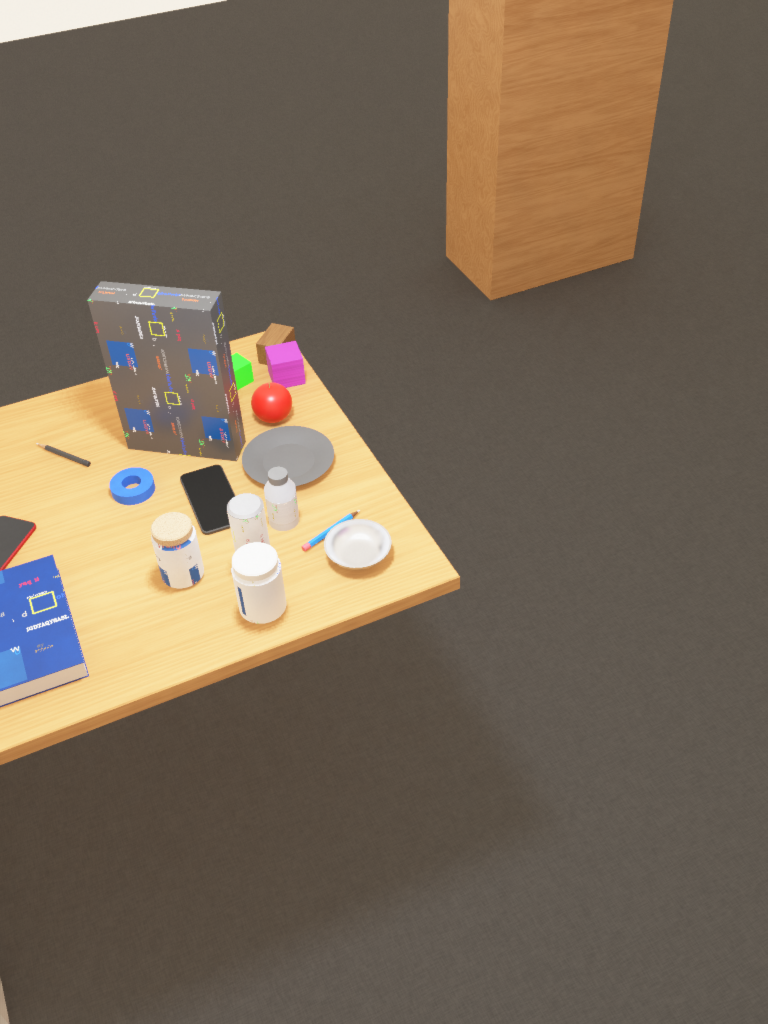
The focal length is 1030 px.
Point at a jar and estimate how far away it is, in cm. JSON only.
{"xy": [177, 550], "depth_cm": 148.2}
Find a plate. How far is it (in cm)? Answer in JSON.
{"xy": [289, 453], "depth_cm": 175.2}
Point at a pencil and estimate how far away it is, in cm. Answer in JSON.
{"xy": [326, 531], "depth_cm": 160.8}
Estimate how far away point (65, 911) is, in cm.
194.4
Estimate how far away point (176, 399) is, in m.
1.674
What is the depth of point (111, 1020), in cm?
180.1
